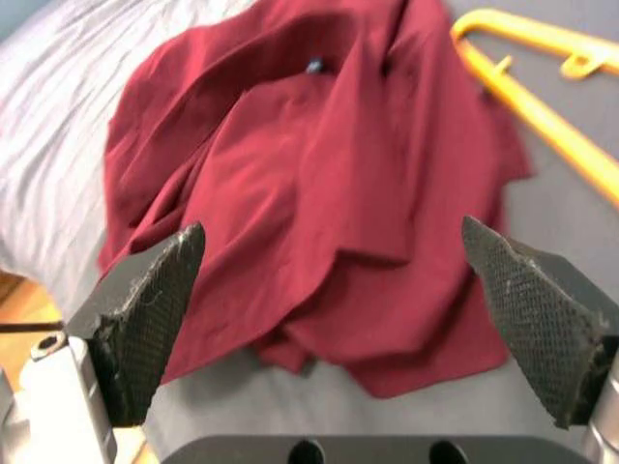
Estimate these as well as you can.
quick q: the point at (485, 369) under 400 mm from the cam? yes
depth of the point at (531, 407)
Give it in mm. 180
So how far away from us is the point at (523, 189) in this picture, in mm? 235
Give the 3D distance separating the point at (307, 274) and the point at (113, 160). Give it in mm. 279
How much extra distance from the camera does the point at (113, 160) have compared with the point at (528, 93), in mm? 93
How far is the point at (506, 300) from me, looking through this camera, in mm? 94
